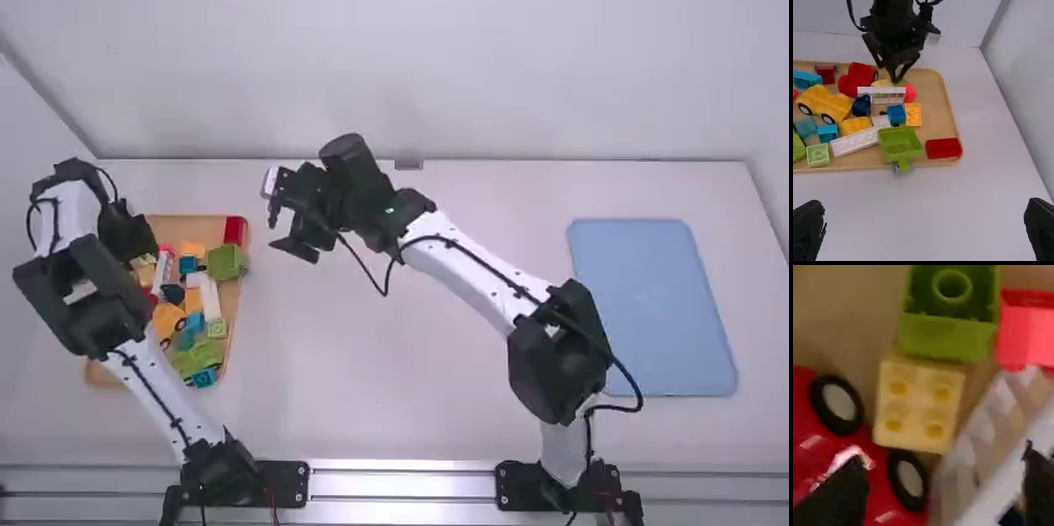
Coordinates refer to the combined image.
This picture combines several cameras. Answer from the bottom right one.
Q: Would the paler yellow brick at x=920, y=403 make it through a 2 inches-wide passage? Answer yes or no.
A: yes
